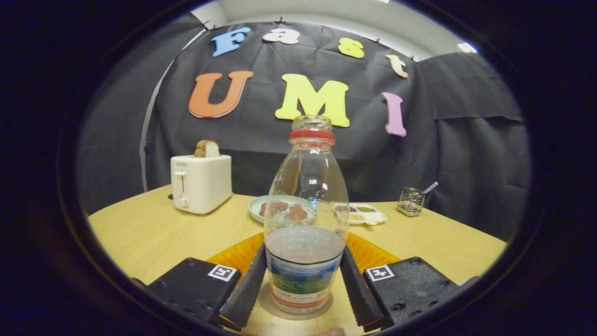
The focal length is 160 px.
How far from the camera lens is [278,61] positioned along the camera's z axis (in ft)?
2.060

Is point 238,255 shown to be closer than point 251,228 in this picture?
Yes

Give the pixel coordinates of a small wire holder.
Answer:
(411, 200)

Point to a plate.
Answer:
(261, 205)

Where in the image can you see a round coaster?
(270, 301)

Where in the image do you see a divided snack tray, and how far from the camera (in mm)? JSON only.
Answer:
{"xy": [370, 215], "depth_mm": 424}

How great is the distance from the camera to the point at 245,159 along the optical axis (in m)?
0.610

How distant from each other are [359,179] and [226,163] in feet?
1.947

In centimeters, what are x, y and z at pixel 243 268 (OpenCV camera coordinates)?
(-3.6, 7.1, 7.4)

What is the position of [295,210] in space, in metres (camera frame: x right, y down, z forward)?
(-0.002, 0.028, 0.086)

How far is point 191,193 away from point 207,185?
0.051m

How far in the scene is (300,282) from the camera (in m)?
0.076

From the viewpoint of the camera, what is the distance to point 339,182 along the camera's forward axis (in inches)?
3.90

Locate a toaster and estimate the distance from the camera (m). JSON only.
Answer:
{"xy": [201, 183], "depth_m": 0.324}

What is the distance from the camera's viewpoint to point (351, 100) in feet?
2.299

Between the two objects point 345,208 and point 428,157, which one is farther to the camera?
point 428,157

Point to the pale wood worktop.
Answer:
(152, 234)

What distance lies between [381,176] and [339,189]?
30.04 inches

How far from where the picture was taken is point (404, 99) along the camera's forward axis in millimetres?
754

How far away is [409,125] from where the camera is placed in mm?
764

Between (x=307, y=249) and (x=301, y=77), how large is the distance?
807mm

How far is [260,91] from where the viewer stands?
2.032ft

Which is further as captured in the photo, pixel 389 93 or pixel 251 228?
pixel 389 93
